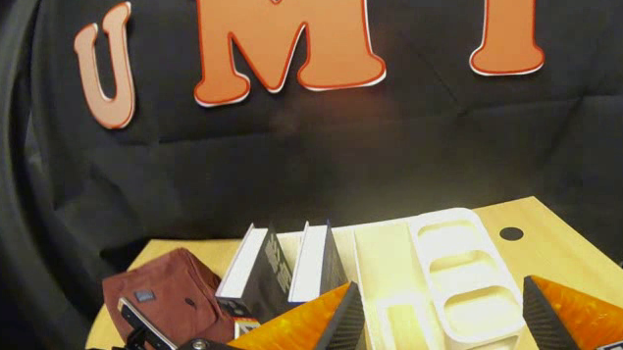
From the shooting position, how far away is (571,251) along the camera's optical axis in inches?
18.44

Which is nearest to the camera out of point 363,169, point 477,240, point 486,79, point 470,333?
point 470,333

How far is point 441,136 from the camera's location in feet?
1.917

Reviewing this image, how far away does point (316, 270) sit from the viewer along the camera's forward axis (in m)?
0.334

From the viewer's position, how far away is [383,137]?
599 millimetres

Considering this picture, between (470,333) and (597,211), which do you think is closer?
(470,333)

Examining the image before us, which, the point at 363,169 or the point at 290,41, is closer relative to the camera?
the point at 290,41

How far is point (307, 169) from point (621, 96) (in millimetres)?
772

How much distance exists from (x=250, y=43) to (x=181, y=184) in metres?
0.422

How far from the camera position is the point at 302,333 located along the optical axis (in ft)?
0.360

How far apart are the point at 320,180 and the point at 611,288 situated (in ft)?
2.106

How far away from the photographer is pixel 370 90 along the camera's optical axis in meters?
0.536

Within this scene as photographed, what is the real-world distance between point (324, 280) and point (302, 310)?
212 millimetres

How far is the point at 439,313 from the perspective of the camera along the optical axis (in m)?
0.306

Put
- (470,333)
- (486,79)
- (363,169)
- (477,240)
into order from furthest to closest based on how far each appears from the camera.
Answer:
(363,169) → (486,79) → (477,240) → (470,333)

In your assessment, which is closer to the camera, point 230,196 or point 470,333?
point 470,333

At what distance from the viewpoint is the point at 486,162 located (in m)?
0.609

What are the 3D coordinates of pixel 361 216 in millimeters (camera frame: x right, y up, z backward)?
(115, -110, -738)

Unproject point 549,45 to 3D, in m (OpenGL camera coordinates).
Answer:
(0.437, 0.287, -0.429)

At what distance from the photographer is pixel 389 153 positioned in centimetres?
62.3

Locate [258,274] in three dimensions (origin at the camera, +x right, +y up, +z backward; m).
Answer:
(-0.072, -0.133, -0.366)

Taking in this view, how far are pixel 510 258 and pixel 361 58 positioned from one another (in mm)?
526

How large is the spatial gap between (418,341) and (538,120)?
0.552 m
